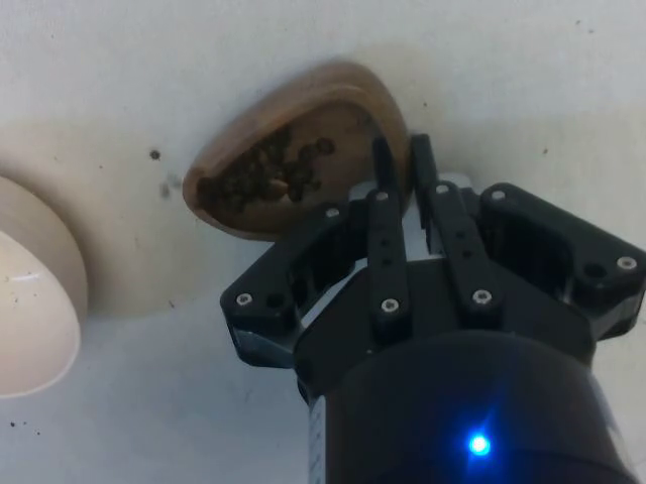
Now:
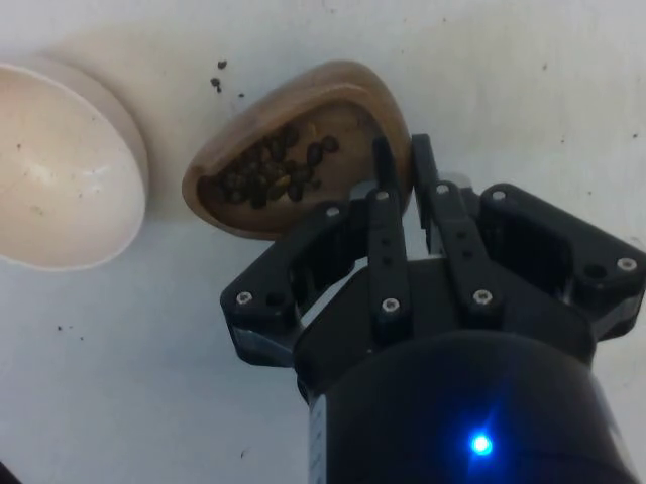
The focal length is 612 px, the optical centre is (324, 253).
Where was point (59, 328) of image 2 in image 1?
[12, 424]
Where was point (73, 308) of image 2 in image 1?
[24, 404]
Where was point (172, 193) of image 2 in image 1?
[121, 290]
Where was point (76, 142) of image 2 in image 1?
[5, 244]
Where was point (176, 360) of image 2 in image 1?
[143, 450]
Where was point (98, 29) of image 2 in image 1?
[16, 125]
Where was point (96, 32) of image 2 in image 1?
[14, 129]
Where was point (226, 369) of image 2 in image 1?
[200, 457]
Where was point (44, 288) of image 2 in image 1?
out of view
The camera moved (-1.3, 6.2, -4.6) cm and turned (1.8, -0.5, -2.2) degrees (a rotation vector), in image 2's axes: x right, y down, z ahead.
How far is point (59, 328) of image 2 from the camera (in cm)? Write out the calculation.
Same point in image 1: (12, 424)
Lens distortion: small
Corrected for the turn = (12, 424) rotated by (-1.8, 0.5, 2.2) degrees = (9, 432)
Shift in y = 432 − 328 = 104 px
Pixels from centre = 432 − 253 = 179 px
Depth = (focal length × move down − pixels from centre × move ahead) / shift = (612 × 6.2 − 179 × (-4.6)) / 104 = (3794.4 − (-823.4)) / 104 = 4617.8 / 104 = 44.4 cm
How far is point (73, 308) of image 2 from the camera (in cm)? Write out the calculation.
Same point in image 1: (24, 404)
Lens distortion: small
Corrected for the turn = (24, 404) rotated by (-1.8, 0.5, 2.2) degrees = (22, 412)
Shift in y = 412 − 308 = 104 px
Pixels from centre = 412 − 253 = 159 px
Depth = (focal length × move down − pixels from centre × move ahead) / shift = (612 × 6.2 − 159 × (-4.6)) / 104 = (3794.4 − (-731.4)) / 104 = 4525.8 / 104 = 43.5 cm
